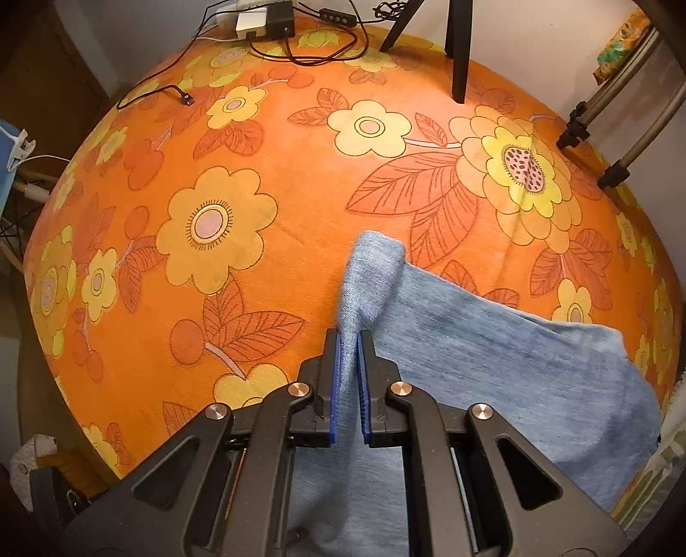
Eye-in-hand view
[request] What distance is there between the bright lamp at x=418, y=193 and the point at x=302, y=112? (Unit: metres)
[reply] I don't see a bright lamp.
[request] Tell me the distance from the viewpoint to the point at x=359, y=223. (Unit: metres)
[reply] I'd say 0.184m.
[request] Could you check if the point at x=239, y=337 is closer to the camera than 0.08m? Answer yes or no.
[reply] No
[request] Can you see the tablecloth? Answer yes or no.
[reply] Yes
